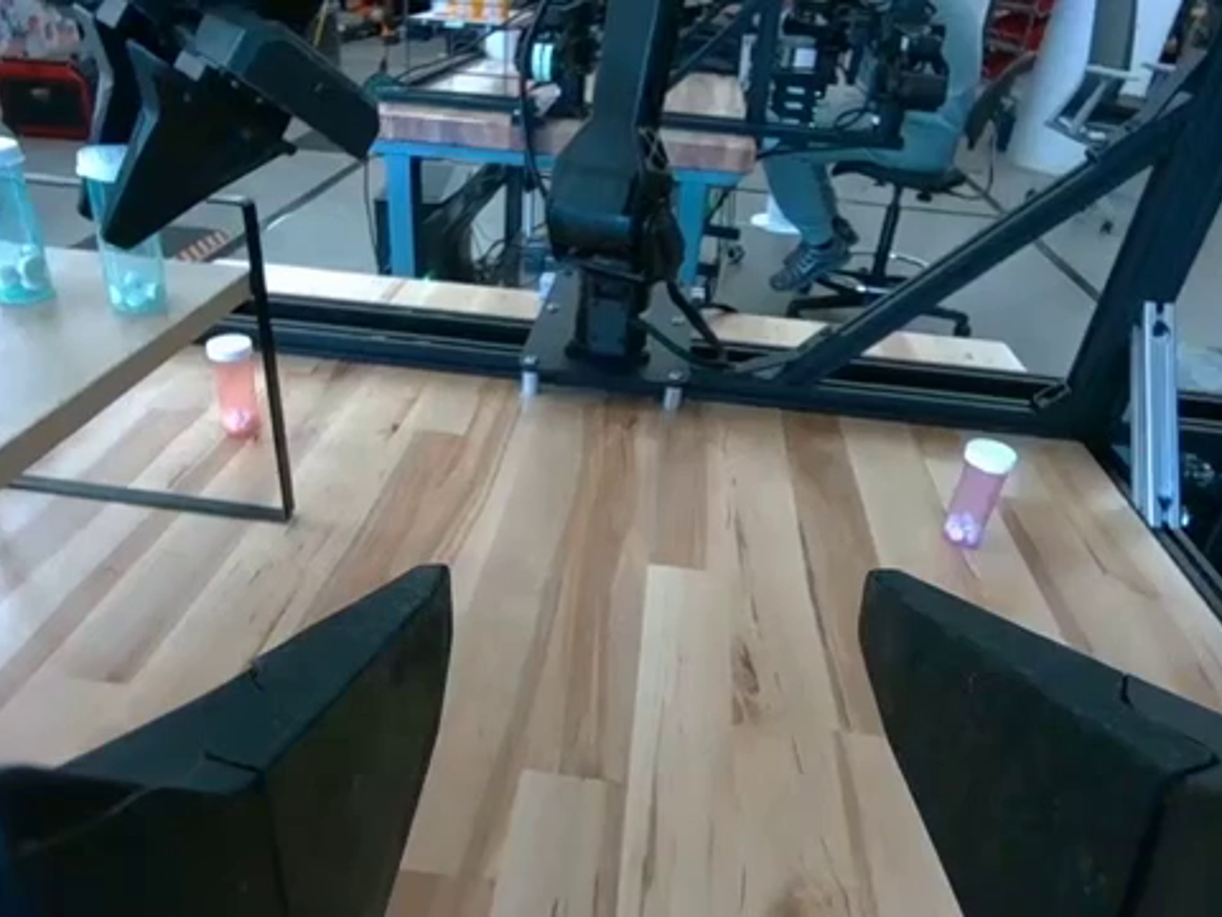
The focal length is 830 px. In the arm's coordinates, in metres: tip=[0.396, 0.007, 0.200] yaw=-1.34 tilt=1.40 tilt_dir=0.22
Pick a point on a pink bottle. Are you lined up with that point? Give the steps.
Pink bottle: at (986, 459)
Going straight down, the gripper lands: below the image
Gap right in the image ≈ 0.218 m
Gap up in the image ≈ 0.320 m
Image right, in the arm's axes = (cos(yaw), sin(yaw)) = (cos(-1.34), sin(-1.34)) = (0.229, -0.973)
Image up, in the arm's axes = (-sin(yaw), cos(yaw)) = (0.973, 0.229)
Move = gap right × image right + gap up × image up = 0.218 × (0.229, -0.973) + 0.320 × (0.973, 0.229) = (0.361, -0.139) m
New position = tip + move = (0.396, 0.007) + (0.361, -0.139) = (0.757, -0.132) m
Distance to move = √(0.361² + (-0.139)²) = 0.387 m
Lined up (within 0.02 m)? 0.387 ≥ 0.02, so no
